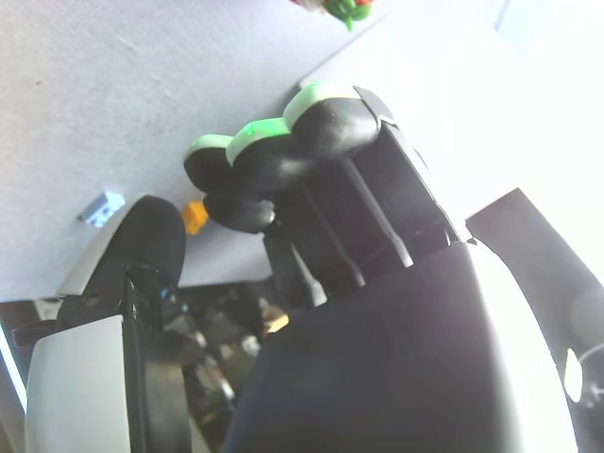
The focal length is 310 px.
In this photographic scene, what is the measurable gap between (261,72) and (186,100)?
0.059 meters

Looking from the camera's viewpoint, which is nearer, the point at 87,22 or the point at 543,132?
the point at 87,22

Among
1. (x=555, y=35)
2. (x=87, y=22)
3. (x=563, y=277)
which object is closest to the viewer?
(x=87, y=22)

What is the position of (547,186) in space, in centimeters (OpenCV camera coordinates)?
(38.2, -9.3, 52.4)

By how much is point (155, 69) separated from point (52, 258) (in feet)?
0.703

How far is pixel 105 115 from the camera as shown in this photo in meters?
0.191

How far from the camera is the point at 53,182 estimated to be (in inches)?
8.35

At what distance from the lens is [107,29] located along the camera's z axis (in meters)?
0.151

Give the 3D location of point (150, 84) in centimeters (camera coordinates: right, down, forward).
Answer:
(-10.6, -9.7, 19.0)

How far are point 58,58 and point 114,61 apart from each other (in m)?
0.026

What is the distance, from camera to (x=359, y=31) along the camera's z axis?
0.818 ft

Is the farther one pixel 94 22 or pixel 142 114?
pixel 142 114

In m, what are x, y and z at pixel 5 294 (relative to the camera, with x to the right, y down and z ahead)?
(-0.301, 0.051, 0.286)

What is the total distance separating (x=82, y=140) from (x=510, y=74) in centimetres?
29.8

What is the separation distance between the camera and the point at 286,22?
20.7cm

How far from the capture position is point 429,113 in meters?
0.234

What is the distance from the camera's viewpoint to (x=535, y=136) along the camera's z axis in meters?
0.216

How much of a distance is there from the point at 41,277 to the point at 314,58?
12.89 inches

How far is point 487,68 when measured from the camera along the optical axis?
0.751 ft

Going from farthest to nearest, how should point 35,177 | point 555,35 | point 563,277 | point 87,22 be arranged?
point 563,277 → point 555,35 → point 35,177 → point 87,22

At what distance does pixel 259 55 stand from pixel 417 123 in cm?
12.5

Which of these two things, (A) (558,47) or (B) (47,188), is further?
(A) (558,47)

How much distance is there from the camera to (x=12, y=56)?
0.137 metres
